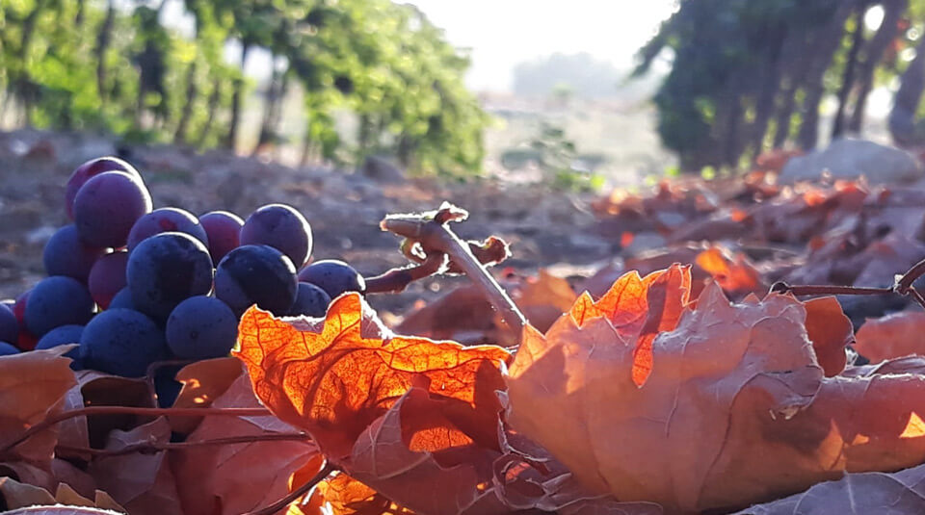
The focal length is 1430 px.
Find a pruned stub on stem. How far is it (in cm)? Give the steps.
Location: (447, 256)
Endpoints: (380, 225), (524, 318)
Size in the image = sqrt((524 - 380)**2 + (318 - 225)**2) = 171 px
True size ~ 3.6 cm
Distance = focal length * true size / size in the image = 1430 * 3.6 / 171 = 30.1 cm
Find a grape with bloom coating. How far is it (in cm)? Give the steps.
Location: (168, 272)
Endpoints: (132, 299), (204, 245)
Size in the image = sqrt((204 - 132)**2 + (299 - 245)**2) = 90 px
True size ~ 1.9 cm
Distance = focal length * true size / size in the image = 1430 * 1.9 / 90 = 30.2 cm
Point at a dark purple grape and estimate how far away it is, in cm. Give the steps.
Location: (121, 343)
Endpoints: (80, 342), (166, 344)
Size in the image = sqrt((166 - 80)**2 + (344 - 342)**2) = 86 px
True size ~ 1.9 cm
Distance = focal length * true size / size in the image = 1430 * 1.9 / 86 = 31.6 cm
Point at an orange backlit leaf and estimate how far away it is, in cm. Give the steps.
Location: (359, 373)
Endpoints: (236, 353), (502, 384)
Size in the image = sqrt((502 - 236)**2 + (384 - 353)**2) = 268 px
True size ~ 4.8 cm
Distance = focal length * true size / size in the image = 1430 * 4.8 / 268 = 25.6 cm
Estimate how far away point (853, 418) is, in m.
0.238
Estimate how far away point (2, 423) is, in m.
0.270
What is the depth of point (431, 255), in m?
0.305
